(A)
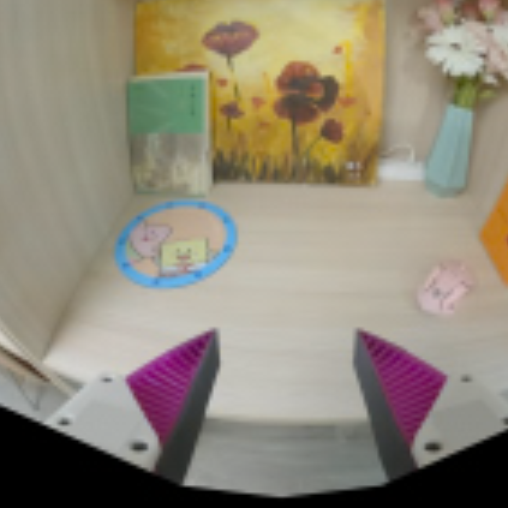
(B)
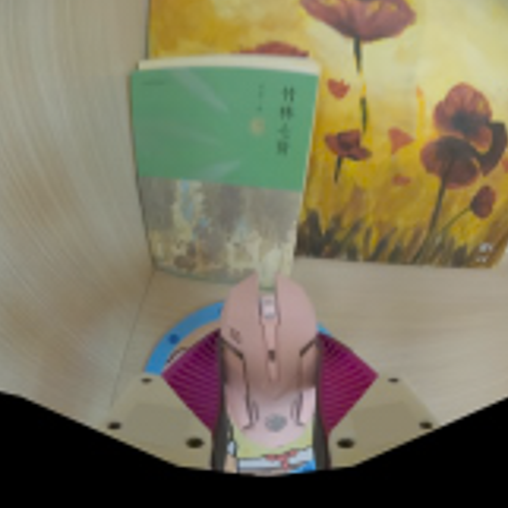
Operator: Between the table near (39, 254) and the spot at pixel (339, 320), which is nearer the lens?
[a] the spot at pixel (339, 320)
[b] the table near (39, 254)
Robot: [b]
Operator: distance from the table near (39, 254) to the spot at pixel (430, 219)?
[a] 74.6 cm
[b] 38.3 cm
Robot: [b]
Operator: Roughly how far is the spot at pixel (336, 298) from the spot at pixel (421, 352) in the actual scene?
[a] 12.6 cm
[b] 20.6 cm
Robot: [a]
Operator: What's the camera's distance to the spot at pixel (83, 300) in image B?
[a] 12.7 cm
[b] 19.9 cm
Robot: [b]
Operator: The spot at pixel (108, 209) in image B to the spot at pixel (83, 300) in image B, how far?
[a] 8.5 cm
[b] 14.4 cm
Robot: [a]
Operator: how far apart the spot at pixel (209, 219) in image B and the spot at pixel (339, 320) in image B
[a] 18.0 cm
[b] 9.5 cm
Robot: [a]
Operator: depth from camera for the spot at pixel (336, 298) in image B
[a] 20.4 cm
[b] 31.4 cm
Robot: [b]
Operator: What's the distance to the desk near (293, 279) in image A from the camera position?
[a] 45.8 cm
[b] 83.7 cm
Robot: [a]
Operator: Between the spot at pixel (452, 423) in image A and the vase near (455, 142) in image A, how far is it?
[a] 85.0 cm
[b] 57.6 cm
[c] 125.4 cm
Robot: [b]
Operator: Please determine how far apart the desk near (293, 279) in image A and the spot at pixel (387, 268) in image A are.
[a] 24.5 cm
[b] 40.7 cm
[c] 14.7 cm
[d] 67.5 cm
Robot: [c]
